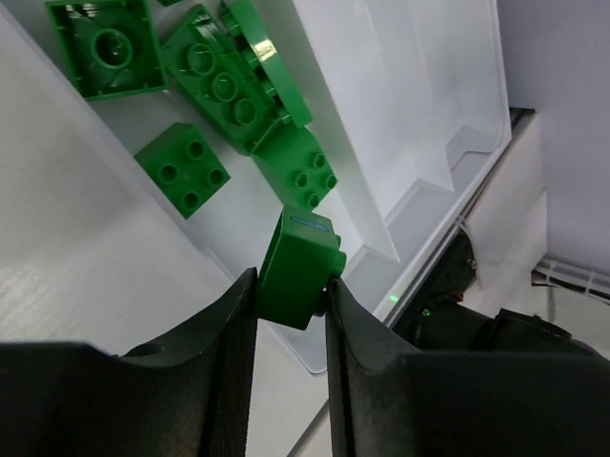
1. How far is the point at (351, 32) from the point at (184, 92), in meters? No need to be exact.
0.12 m.
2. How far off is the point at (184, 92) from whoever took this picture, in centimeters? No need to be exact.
17 cm.
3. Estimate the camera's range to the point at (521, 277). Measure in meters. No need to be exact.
0.58 m.
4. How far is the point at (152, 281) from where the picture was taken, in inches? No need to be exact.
8 in.
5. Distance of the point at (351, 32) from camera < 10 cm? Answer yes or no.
No.
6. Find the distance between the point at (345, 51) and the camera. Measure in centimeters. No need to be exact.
24 cm.
